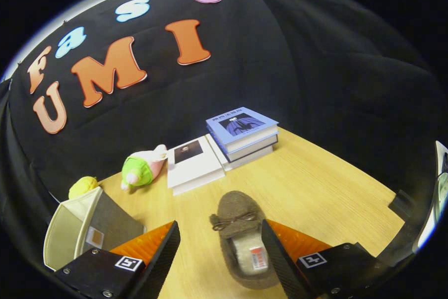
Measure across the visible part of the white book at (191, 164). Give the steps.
Physical span ≈ 16.3 cm
Edges: (167, 174), (216, 155)
Span in the image = √((216 - 167)² + (174 - 155)²) = 53 px
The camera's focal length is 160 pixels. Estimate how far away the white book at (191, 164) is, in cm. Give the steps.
Distance = focal length × physical span / span in the image = 160 × 16.3 / 53 = 49.2 cm
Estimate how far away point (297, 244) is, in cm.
8.7
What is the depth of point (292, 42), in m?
0.599
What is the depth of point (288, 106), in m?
0.829
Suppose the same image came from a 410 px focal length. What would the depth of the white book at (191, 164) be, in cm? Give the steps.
Distance = focal length × physical span / span in the image = 410 × 16.3 / 53 = 126.1 cm
